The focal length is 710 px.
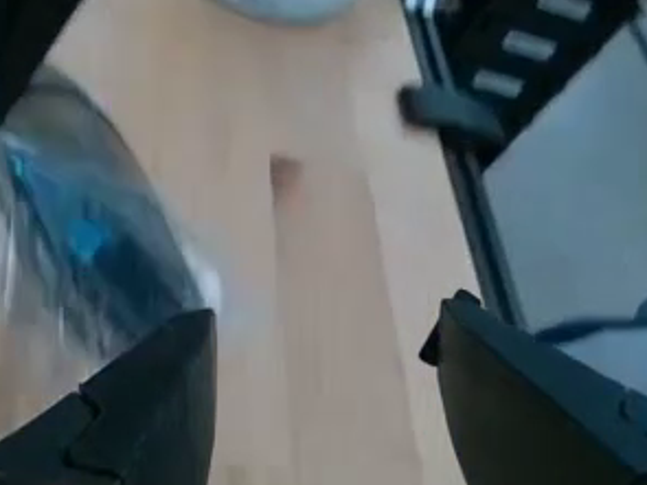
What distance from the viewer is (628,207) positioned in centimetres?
187.4

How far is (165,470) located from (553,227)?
172.3 centimetres

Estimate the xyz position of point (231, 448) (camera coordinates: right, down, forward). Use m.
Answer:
(-0.029, 0.063, 0.220)

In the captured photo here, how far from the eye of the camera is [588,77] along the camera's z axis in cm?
220.2

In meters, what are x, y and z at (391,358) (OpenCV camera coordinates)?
(0.024, 0.042, 0.266)

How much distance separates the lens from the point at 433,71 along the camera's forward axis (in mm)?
385

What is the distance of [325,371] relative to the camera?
0.250m

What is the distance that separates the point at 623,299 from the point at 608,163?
1.519ft

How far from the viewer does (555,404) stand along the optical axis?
0.075 m

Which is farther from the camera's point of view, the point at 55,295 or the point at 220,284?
the point at 220,284

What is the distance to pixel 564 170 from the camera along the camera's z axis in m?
1.863

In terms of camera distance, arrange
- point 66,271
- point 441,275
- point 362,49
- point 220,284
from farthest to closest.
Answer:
1. point 362,49
2. point 441,275
3. point 220,284
4. point 66,271

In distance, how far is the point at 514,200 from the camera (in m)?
1.701

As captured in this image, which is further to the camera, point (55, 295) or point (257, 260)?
point (257, 260)

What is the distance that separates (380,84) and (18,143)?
255 mm

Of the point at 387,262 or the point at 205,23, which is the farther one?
the point at 205,23

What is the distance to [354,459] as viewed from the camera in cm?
23.6

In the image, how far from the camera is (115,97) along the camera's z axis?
280 millimetres

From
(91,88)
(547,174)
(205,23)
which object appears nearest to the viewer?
(91,88)

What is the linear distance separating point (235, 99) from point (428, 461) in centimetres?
16.7

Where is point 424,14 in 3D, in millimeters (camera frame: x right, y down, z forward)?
(59, -134, 418)

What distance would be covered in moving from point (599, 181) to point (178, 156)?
1.791 meters

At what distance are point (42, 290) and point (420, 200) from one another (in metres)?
0.214
